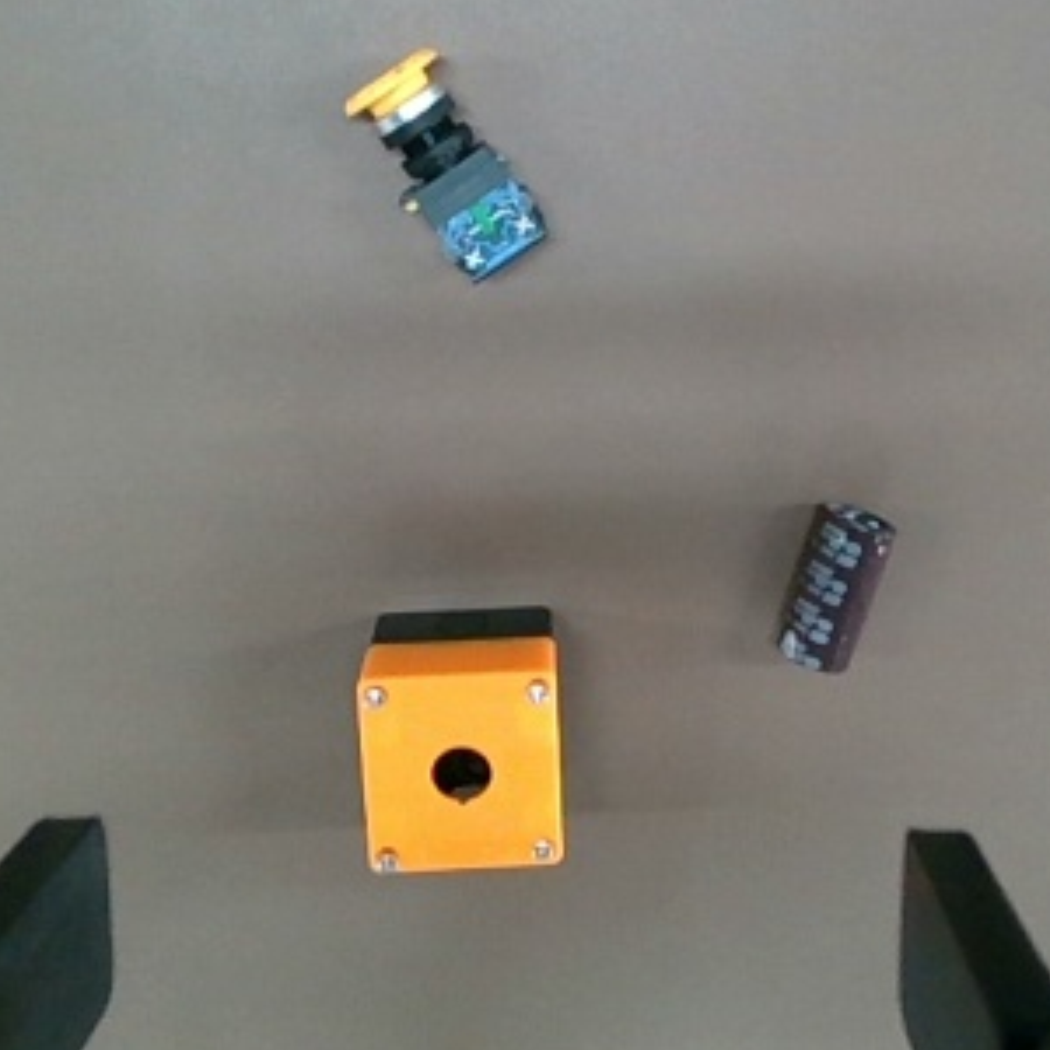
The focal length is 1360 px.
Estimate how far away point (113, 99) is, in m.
0.496
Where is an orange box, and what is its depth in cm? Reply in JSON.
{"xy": [456, 747], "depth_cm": 51.1}
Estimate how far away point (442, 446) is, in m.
0.531
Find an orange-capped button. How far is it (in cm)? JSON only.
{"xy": [442, 173], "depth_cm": 48.4}
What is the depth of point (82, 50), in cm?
49.2
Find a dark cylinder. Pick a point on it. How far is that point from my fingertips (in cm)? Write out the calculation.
Where the fingertips would meet: pixel (518, 862), depth ~ 16.4 cm
Dark cylinder: pixel (841, 586), depth ~ 52.7 cm
Forward = object depth - fingertip depth = 52.7 - 16.4 = 36.3 cm
Right of the fingertips ~ 10.2 cm
Down from the fingertips ~ 2.5 cm
Total distance = sqrt(forward**2 + right**2 + down**2) = sqrt(36.3**2 + 10.2**2 + 2.5**2) = 37.8 cm
